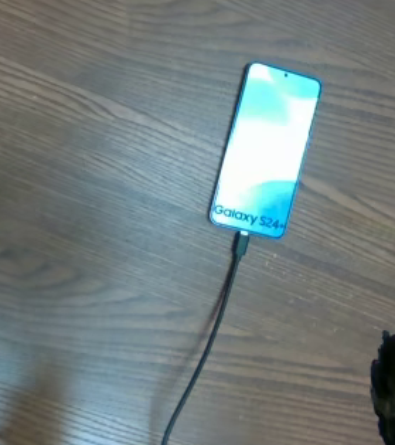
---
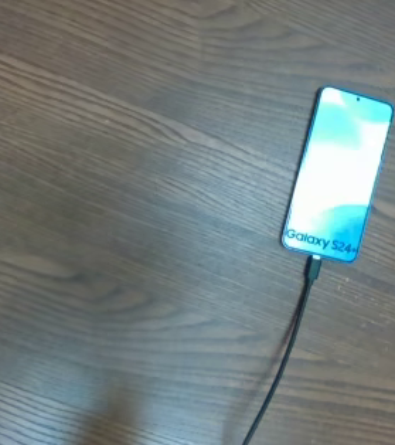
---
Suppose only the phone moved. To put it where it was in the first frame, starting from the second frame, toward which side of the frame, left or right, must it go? left
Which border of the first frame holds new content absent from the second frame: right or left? right
